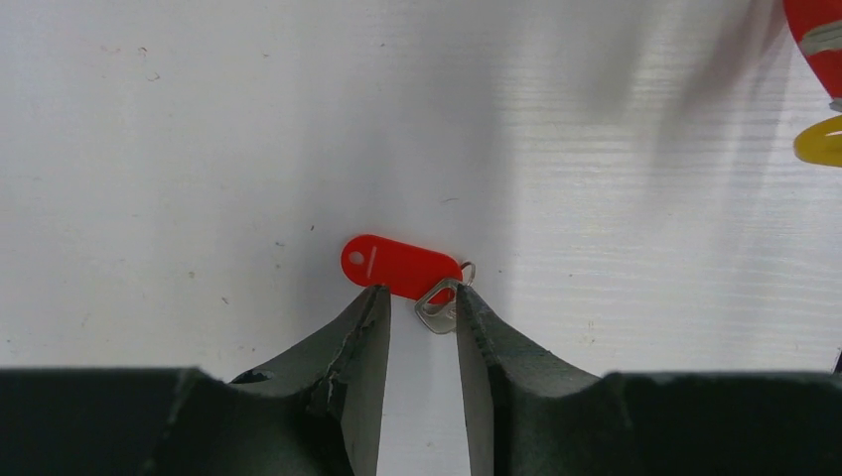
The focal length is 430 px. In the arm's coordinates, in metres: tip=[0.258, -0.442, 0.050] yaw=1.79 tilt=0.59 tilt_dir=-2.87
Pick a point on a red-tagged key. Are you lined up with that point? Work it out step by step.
Red-tagged key: pixel (381, 262)
Going straight down, the gripper lands at: (425, 270)
Error right in the picture ≈ -0.018 m
Error up in the picture ≈ 0.003 m
Picture right, in the arm's axes = (cos(yaw), sin(yaw)) = (cos(1.79), sin(1.79)) = (-0.217, 0.976)
Picture up, in the arm's axes = (-sin(yaw), cos(yaw)) = (-0.976, -0.217)
Move = error right * picture right + error up * picture up = -0.018 * (-0.217, 0.976) + 0.003 * (-0.976, -0.217) = (0.001, -0.018) m
Target = tip + move = (0.258, -0.442) + (0.001, -0.018) = (0.259, -0.460) m
Length of the move = sqrt(0.001^2 + (-0.018)^2) = 0.018 m
Lined up (within 0.02 m)? 0.018 < 0.02, so yes
